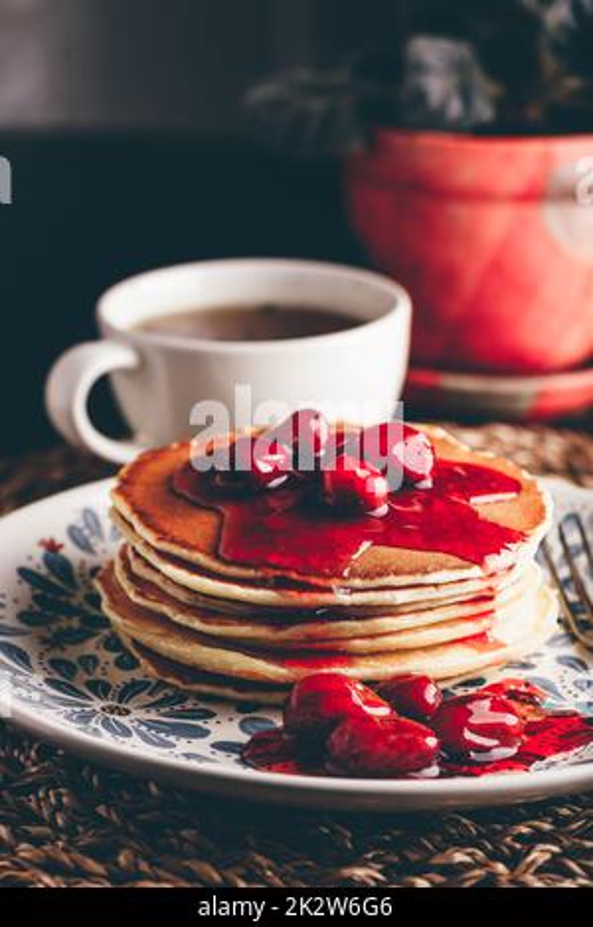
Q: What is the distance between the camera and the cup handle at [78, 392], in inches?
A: 26.5 inches.
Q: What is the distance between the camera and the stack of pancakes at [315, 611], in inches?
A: 20.6 inches.
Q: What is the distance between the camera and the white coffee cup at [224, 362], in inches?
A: 26.2 inches.
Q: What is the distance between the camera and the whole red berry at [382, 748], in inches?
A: 19.3 inches.
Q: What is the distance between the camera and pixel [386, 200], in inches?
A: 30.7 inches.
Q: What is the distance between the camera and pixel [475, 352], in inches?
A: 31.1 inches.
